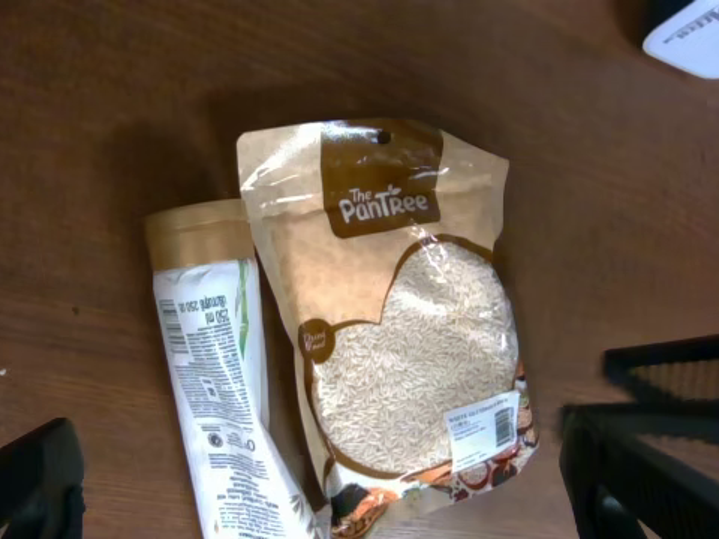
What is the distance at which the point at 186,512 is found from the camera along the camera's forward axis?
9.76 inches

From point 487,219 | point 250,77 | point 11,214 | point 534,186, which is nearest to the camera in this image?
point 11,214

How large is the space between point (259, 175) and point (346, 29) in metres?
0.109

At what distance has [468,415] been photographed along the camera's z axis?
28.3cm

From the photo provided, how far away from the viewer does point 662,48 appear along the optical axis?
1.169 ft

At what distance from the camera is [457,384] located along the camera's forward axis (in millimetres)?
285

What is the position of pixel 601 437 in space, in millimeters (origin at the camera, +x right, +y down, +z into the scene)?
(42, 29, 88)

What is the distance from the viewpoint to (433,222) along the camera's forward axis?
286 millimetres

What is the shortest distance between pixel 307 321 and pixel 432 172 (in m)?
0.111

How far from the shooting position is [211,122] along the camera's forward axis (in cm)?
25.5

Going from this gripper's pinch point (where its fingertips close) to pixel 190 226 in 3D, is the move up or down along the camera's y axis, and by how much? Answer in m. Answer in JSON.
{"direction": "up", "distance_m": 0.052}

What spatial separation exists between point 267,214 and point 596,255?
0.778 ft

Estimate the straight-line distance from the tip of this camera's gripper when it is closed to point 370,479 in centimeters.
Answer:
18.6

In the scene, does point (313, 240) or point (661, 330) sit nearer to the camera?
point (313, 240)

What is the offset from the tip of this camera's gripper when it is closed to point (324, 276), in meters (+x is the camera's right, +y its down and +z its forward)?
(-0.011, -0.030, 0.166)

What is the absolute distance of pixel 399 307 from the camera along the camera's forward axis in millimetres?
277

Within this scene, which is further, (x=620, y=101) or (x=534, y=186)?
(x=620, y=101)

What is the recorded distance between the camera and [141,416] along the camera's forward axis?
0.240 metres

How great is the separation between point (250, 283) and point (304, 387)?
0.072 metres

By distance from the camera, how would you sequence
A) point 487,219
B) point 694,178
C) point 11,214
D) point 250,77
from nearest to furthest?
point 11,214 < point 250,77 < point 487,219 < point 694,178

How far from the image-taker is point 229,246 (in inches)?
8.33

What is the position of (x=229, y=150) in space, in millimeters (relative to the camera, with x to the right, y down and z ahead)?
(-70, -64, 258)

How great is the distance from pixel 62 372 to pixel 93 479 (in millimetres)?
56

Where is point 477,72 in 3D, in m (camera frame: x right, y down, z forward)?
(0.075, -0.127, 0.318)

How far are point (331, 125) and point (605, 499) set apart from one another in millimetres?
210

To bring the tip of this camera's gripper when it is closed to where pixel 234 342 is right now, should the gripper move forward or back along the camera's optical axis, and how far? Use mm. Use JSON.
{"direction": "forward", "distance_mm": 113}
